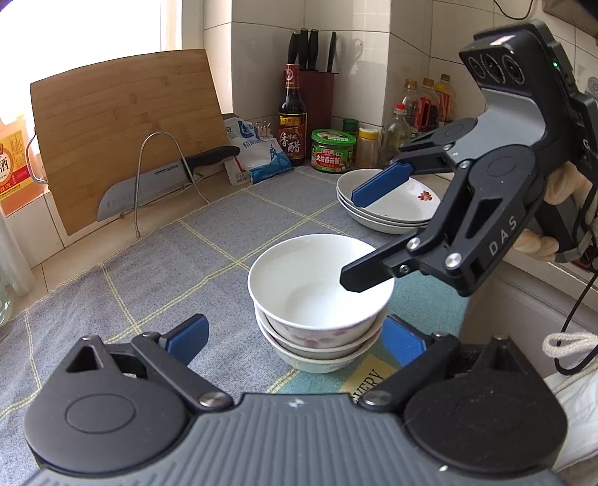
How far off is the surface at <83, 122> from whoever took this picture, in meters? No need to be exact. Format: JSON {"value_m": 0.29}
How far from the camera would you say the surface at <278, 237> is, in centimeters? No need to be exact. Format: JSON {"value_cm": 40}
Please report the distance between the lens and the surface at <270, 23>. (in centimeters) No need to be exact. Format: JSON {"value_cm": 49}
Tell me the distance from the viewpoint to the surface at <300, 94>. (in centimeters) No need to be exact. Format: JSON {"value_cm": 57}
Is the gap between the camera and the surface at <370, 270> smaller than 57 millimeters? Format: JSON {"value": false}
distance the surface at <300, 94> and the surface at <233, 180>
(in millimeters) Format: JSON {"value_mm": 257}
